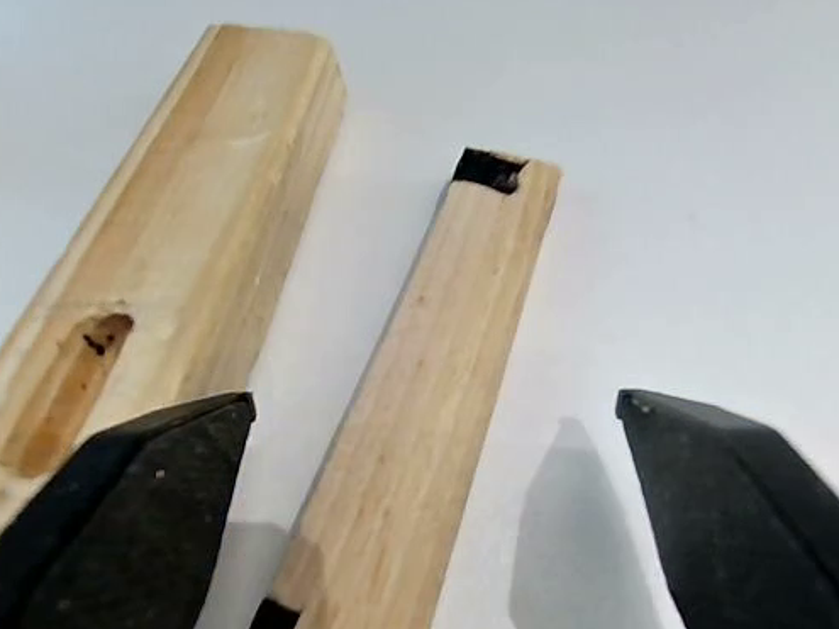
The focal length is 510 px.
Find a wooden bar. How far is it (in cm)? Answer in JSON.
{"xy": [373, 539], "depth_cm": 9.0}
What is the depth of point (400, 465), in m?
0.10
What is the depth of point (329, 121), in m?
0.15
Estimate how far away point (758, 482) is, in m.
0.06
